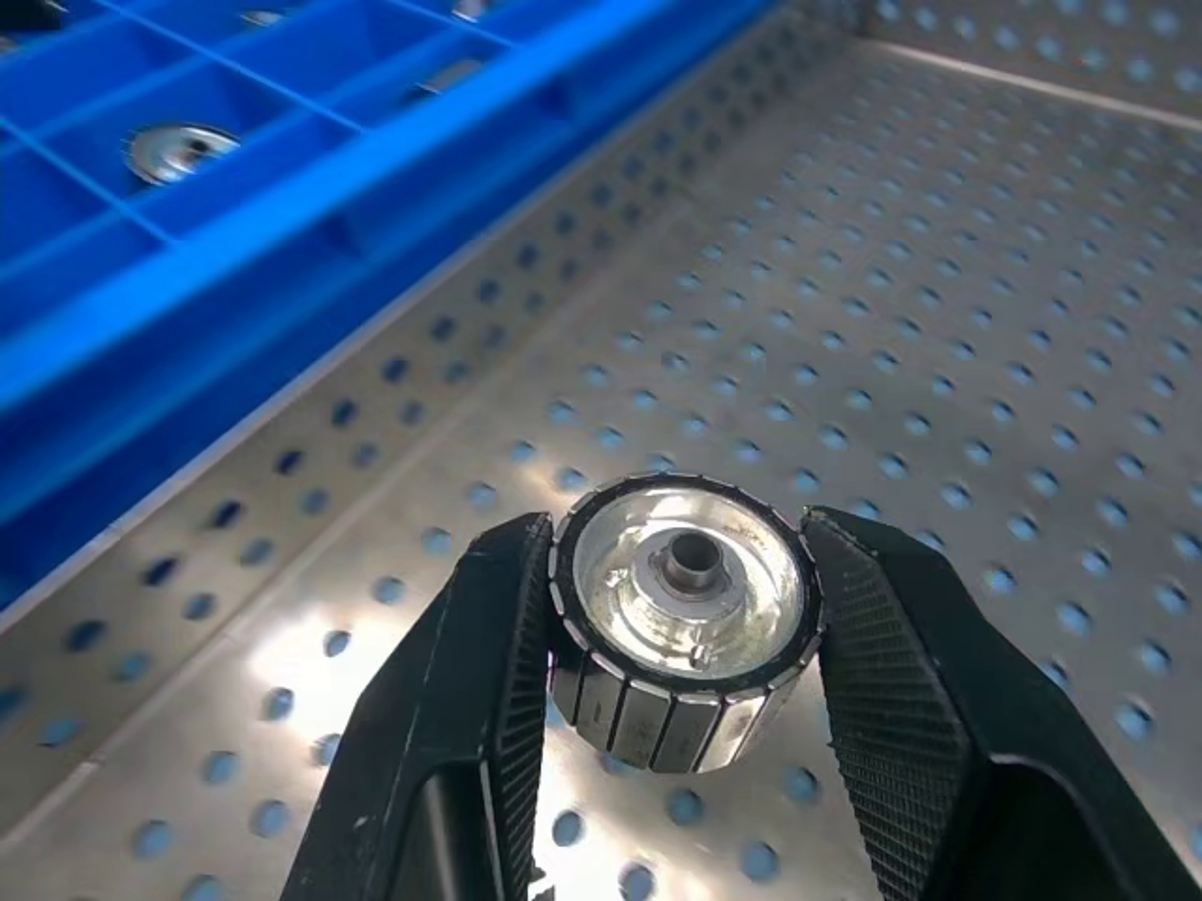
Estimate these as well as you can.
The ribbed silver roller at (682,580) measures 3.0 centimetres across.
